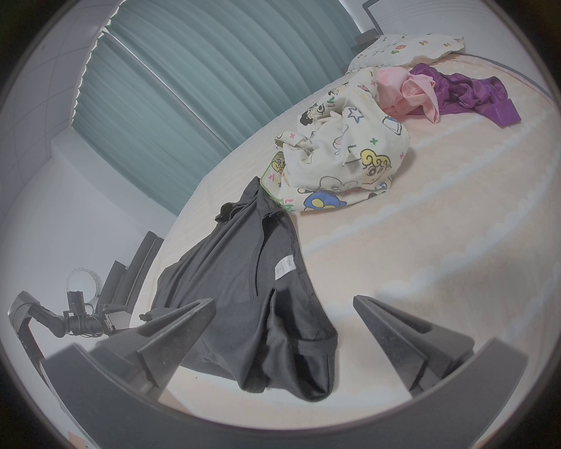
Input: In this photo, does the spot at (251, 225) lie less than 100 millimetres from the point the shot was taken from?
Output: no
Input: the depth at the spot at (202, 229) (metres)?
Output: 0.463 metres
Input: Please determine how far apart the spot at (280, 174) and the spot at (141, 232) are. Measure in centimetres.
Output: 265.7 centimetres
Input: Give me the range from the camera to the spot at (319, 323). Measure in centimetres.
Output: 12.1 centimetres
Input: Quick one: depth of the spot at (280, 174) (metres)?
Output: 0.217 metres
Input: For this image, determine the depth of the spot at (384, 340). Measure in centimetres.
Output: 5.4 centimetres
